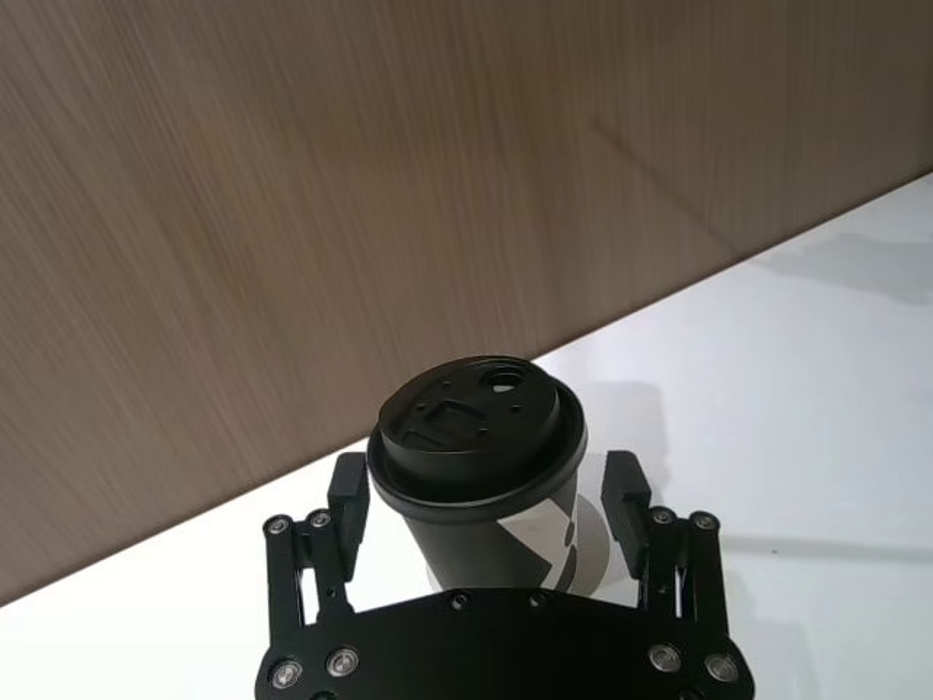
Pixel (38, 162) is 17.5 cm above the table.
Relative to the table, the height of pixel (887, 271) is 0.0 cm.
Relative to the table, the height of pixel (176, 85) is 19.8 cm.
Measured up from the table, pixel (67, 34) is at 22.5 cm.
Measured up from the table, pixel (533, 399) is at 10.5 cm.
